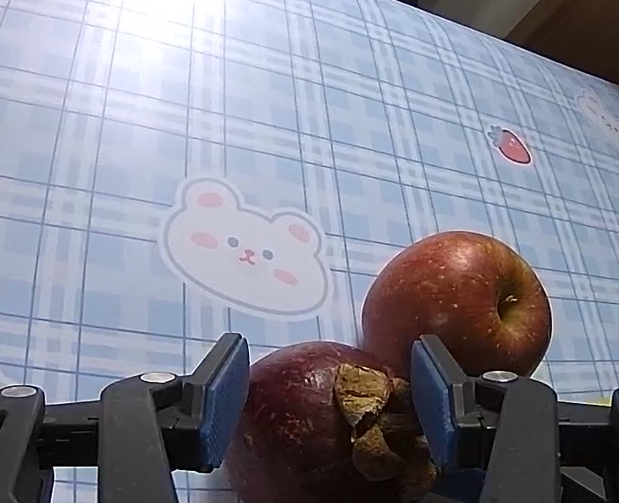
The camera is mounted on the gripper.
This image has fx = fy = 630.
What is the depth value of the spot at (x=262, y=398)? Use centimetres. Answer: I'd estimate 16.2 cm.
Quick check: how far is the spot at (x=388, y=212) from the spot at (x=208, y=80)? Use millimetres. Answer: ~98 mm
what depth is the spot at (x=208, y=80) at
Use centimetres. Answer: The depth is 26.7 cm.
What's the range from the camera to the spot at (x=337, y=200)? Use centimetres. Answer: It's 26.7 cm away.
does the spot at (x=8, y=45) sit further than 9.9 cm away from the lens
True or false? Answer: true
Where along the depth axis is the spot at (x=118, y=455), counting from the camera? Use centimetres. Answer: That's 7.9 cm.
